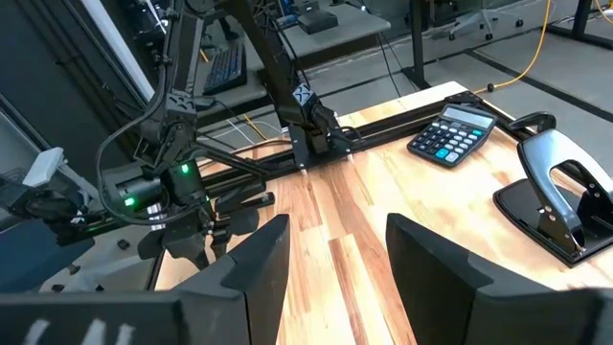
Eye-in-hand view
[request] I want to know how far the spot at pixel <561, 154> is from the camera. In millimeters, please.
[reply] 407 mm
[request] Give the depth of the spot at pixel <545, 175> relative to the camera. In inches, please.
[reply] 15.6 in
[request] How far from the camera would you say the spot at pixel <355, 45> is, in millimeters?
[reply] 959 mm
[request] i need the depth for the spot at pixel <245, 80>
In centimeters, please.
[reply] 107.4 cm
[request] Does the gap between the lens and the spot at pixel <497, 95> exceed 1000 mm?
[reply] Yes
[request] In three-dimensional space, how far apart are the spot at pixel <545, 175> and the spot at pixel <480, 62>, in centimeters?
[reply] 285.3 cm
